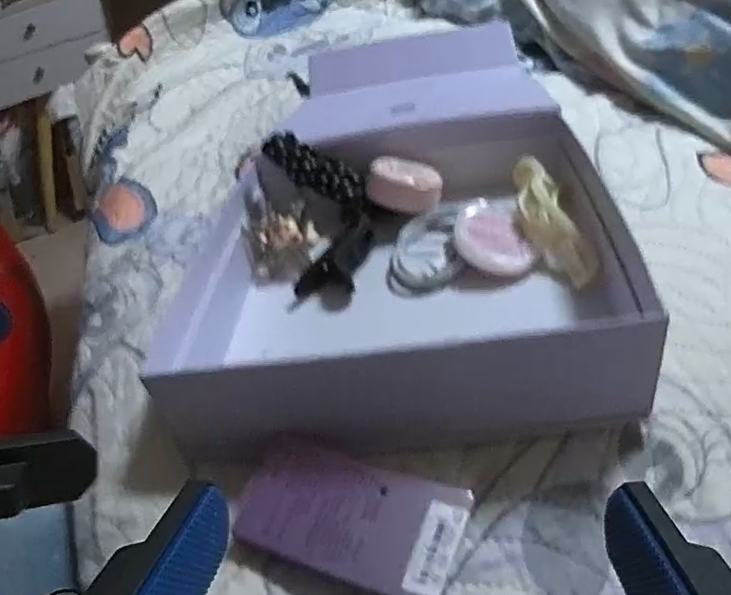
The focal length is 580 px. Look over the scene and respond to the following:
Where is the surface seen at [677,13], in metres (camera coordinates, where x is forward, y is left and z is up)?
(0.455, -0.297, 0.285)

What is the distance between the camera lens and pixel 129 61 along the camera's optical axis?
69.5cm

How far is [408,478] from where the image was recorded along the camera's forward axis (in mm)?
223

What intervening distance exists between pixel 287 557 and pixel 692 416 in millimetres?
191

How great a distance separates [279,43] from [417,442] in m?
0.655

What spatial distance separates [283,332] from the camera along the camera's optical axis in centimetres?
32.6

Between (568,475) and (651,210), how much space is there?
0.682ft

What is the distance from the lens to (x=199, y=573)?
0.098 meters

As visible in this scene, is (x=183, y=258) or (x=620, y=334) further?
(x=183, y=258)

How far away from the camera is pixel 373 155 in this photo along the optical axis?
0.398 meters

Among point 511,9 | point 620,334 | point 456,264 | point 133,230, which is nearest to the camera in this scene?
point 620,334

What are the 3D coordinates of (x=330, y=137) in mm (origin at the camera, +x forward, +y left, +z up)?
(396, 26, 113)

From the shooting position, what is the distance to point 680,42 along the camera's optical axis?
1.438 ft

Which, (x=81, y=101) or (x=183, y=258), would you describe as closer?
(x=183, y=258)

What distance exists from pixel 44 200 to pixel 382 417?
1676 mm

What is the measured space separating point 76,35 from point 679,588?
1.677m

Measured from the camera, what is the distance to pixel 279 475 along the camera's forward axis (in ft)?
0.765

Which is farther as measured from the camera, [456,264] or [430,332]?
[456,264]

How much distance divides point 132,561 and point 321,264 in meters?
0.265

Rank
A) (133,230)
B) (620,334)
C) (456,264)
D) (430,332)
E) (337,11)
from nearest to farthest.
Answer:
(620,334) < (430,332) < (456,264) < (133,230) < (337,11)

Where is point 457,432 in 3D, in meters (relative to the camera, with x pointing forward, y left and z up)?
(0.238, -0.039, -0.057)

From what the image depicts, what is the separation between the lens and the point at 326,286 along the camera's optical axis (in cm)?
35.1

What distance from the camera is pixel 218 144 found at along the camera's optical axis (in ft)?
1.766
